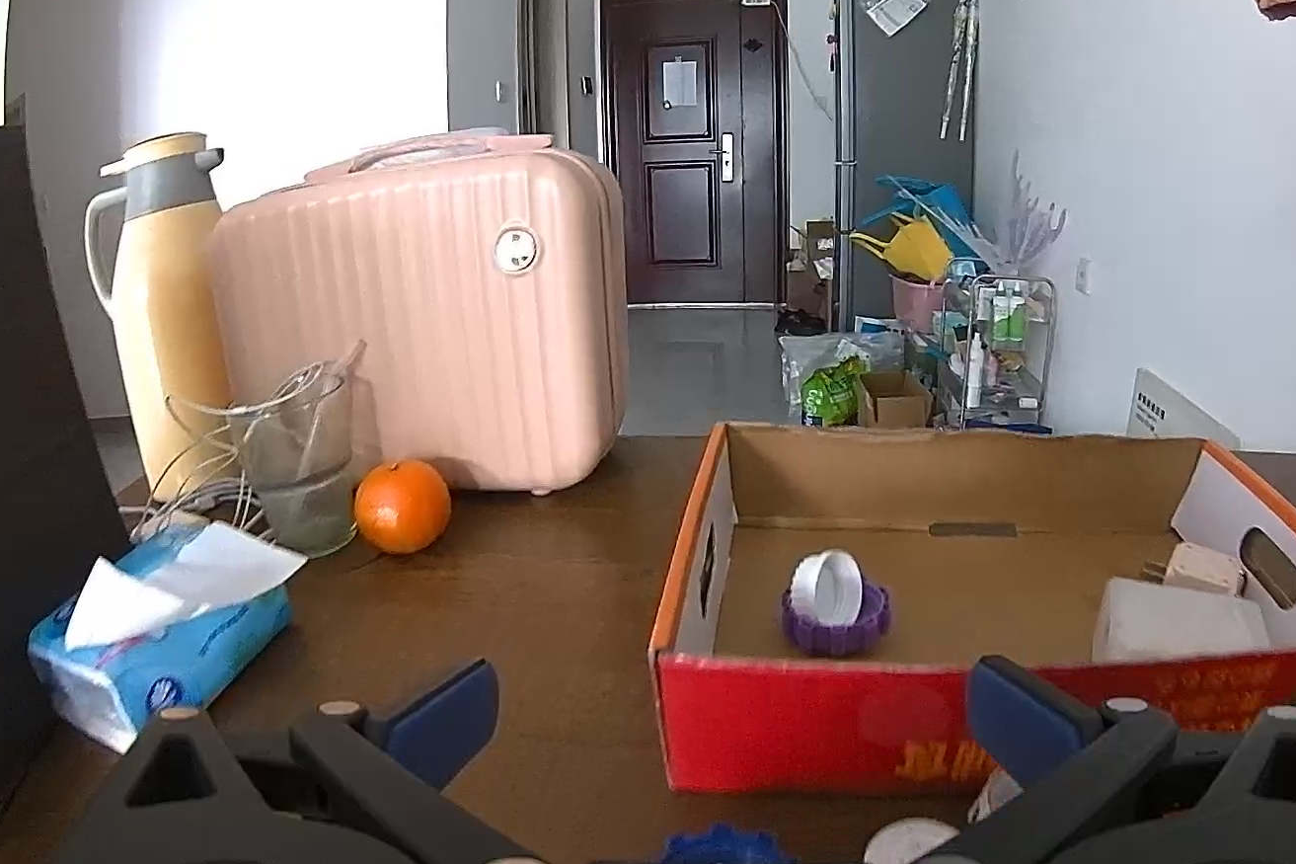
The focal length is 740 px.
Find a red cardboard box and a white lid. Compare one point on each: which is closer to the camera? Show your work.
Red cardboard box: pixel (993, 538), depth ≈ 45.6 cm
White lid: pixel (828, 583), depth ≈ 35.3 cm
Depths: 35.3 < 45.6
Closer: white lid
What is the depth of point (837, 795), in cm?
26.9
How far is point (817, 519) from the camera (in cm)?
47.0
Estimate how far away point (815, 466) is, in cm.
45.6
